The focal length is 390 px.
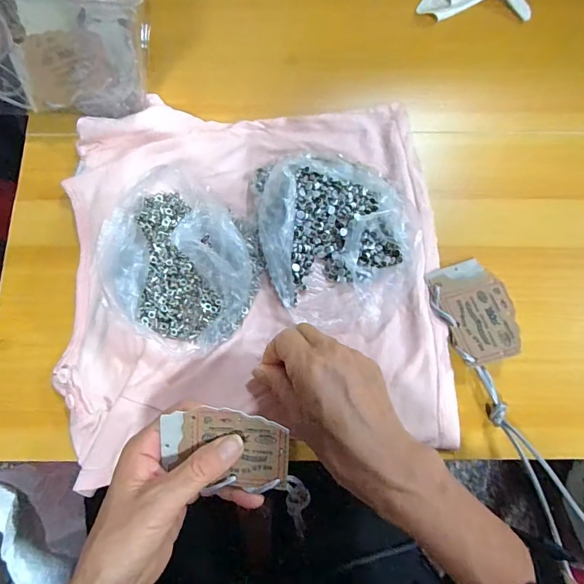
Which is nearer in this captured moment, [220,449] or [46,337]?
[220,449]

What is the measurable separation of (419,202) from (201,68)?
0.267 metres

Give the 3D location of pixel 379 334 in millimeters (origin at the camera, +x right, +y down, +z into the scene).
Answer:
(72, 36, 338)

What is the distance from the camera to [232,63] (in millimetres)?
427

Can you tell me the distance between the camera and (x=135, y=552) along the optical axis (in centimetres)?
22.5

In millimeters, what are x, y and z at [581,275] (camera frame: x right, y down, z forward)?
(256, -14, 375)

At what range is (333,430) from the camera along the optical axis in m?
0.243

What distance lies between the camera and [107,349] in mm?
318

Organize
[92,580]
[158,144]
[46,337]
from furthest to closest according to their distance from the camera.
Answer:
1. [158,144]
2. [46,337]
3. [92,580]

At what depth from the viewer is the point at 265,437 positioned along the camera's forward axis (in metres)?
0.259

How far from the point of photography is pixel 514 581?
8.89 inches

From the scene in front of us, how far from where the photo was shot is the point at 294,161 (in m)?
0.339

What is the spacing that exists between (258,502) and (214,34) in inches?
17.92

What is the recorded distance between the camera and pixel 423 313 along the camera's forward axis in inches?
13.40

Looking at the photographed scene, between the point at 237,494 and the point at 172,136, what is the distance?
315 mm

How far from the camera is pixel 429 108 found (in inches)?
17.22

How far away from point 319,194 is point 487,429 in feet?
0.772

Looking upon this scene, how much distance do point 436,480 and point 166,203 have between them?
298mm

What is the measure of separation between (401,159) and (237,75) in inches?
7.88

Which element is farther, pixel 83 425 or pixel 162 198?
pixel 162 198

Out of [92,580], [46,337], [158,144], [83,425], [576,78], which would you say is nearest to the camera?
[92,580]

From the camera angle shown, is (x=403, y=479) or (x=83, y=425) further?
(x=83, y=425)

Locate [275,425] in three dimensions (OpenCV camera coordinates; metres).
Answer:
(-0.012, 0.088, 0.258)
